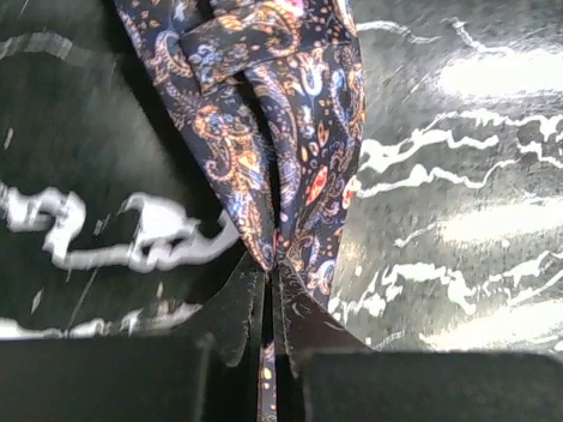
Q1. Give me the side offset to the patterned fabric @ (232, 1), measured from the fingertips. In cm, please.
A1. 1.0 centimetres to the left

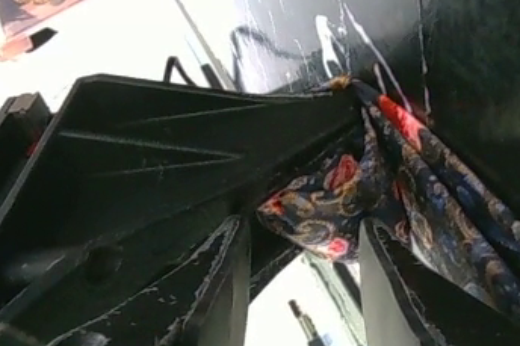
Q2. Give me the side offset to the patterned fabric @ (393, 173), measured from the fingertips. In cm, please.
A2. 2.3 centimetres to the right

